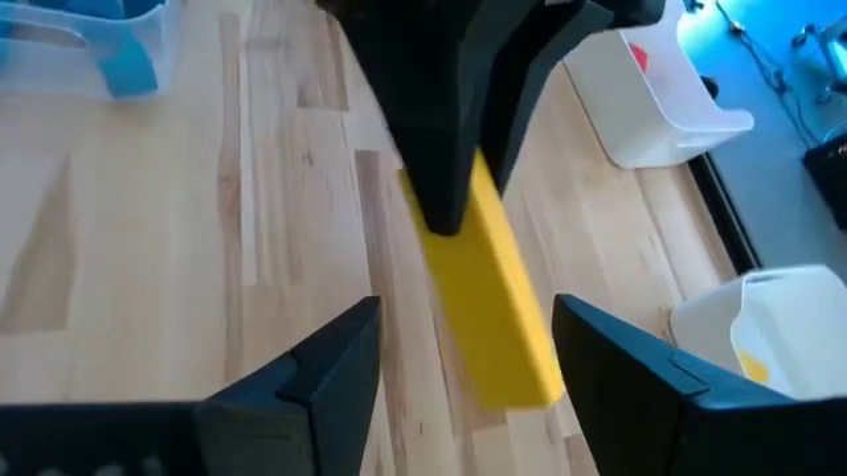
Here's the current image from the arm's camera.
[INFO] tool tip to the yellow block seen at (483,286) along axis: 0.029 m
